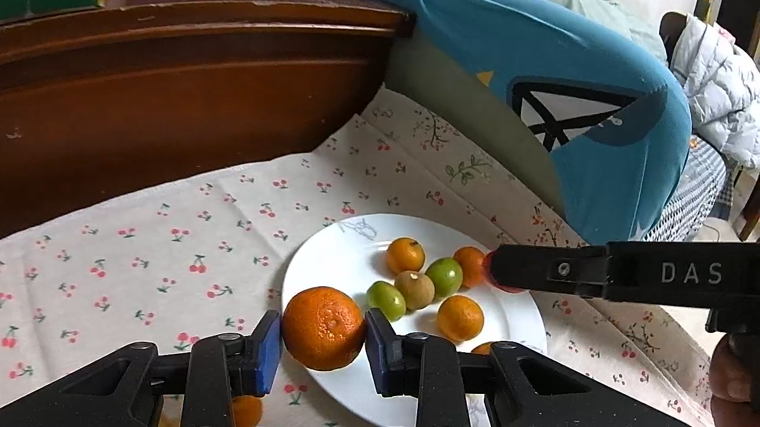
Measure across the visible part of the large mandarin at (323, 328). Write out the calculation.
Physical size ~ 3.2 cm
Edges: (323, 286), (323, 371)
Apparent size = 371 - 286 = 85 px
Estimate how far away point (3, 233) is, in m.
0.32
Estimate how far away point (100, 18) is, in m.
0.24
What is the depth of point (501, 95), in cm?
32.1
